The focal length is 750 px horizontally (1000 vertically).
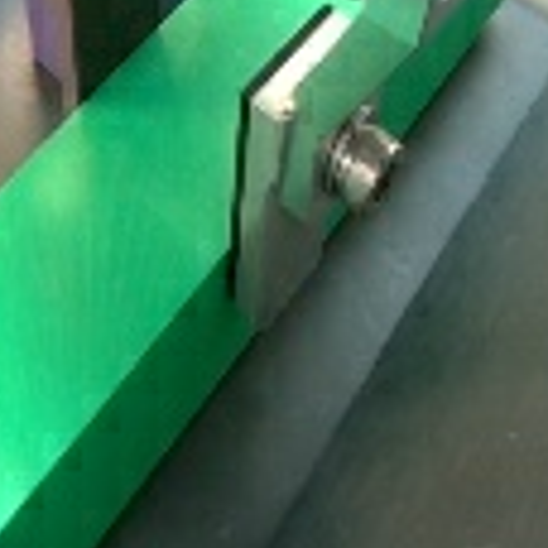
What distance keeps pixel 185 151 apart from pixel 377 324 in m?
0.058

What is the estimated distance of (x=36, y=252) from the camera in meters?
0.132

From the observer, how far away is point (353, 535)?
0.432 feet

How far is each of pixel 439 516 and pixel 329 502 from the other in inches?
0.94

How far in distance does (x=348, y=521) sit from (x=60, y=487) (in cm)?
5.1

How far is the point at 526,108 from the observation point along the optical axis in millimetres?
216

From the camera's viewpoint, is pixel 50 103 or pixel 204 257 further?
pixel 50 103

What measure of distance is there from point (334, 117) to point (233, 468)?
2.51 inches

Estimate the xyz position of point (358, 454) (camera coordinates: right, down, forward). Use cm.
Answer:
(1.6, 2.6, 14.7)

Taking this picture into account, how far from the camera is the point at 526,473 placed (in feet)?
0.396

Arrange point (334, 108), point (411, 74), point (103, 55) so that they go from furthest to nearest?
1. point (411, 74)
2. point (103, 55)
3. point (334, 108)

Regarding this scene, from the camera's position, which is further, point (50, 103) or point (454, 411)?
point (50, 103)

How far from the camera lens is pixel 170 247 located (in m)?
0.137

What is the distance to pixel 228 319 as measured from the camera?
0.498 ft

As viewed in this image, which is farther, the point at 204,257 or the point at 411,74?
the point at 411,74

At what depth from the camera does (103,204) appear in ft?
0.457

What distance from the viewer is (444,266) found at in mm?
175

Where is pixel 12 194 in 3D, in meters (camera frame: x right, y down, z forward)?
(-0.049, -0.011, 0.136)

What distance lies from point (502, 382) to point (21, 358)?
0.084 metres

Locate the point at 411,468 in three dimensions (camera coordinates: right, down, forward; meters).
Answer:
(0.024, 0.026, 0.136)

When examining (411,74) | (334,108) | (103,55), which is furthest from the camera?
(411,74)

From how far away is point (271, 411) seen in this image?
0.543 feet
